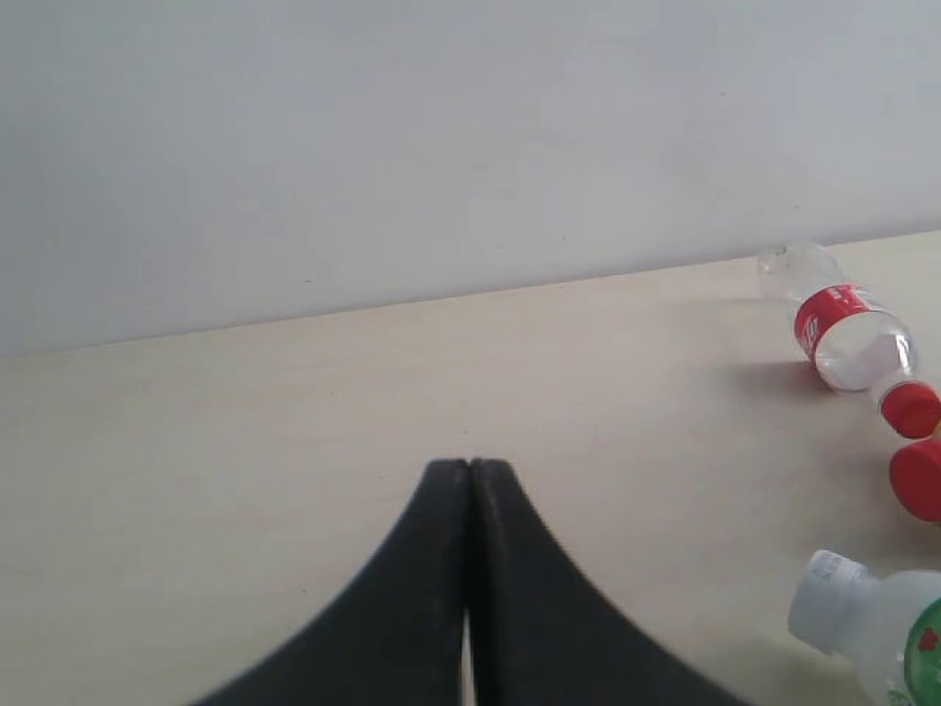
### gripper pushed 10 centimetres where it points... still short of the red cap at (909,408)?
Yes.

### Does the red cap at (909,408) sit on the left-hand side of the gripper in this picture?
No.

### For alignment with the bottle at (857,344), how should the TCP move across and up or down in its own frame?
To center the bottle at (857,344) on the tool axis, the gripper moves 25 centimetres to the right and 11 centimetres down.

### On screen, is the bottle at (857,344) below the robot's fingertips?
No.

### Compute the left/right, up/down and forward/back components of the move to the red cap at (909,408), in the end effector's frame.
You'd move 24 centimetres to the right, 11 centimetres down and 26 centimetres forward.

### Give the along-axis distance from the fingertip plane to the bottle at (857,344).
Roughly 34 centimetres ahead of the tips.

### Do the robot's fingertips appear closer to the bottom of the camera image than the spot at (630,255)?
Yes.

